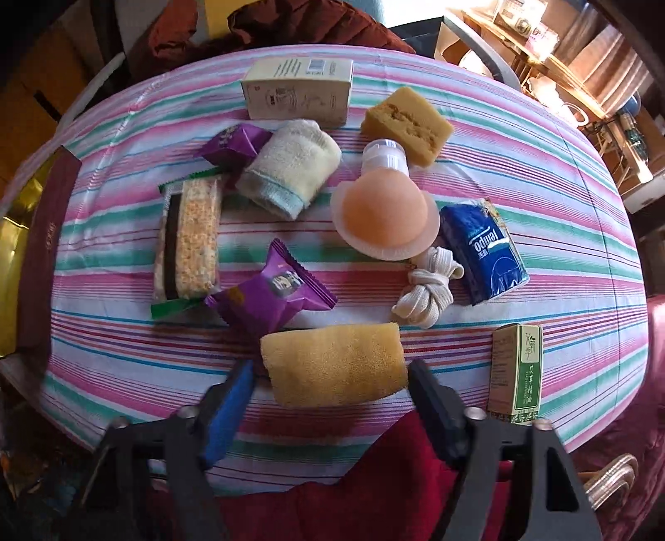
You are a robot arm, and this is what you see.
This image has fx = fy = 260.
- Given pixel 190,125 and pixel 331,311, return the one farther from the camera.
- pixel 190,125
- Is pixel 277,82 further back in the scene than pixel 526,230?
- no
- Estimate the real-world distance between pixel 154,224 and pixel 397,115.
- 22.6 cm
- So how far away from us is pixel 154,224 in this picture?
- 17.7 cm
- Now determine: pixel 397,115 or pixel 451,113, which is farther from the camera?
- pixel 451,113
